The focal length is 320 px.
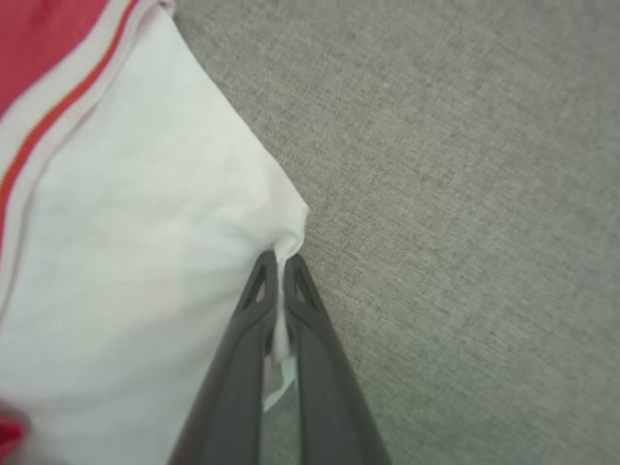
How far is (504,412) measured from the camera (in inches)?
4.07

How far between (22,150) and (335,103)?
0.310 ft

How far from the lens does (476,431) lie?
0.10 metres

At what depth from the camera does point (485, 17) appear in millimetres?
109

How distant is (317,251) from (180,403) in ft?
0.20

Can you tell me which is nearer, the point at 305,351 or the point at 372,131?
the point at 305,351

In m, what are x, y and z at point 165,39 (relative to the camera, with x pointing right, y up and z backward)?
(-0.045, 0.061, -0.093)

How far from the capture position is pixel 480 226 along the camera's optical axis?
10.4 cm

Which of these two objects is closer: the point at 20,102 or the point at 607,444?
the point at 20,102

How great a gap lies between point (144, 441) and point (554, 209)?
0.475 ft

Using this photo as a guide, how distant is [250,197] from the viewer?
9.1 centimetres

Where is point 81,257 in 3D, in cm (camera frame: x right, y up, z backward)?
(-6.8, -0.8, -8.6)

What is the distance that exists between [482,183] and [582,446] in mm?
89

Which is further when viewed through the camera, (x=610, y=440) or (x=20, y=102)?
(x=610, y=440)

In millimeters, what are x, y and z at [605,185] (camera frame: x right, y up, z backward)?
(94, 15, -111)

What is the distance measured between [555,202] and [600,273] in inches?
1.06

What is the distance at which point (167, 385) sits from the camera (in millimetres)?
89

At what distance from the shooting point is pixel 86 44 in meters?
0.08

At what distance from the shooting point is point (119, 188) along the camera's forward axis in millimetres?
87

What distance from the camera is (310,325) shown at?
2.88 inches

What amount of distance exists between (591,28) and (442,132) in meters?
0.07
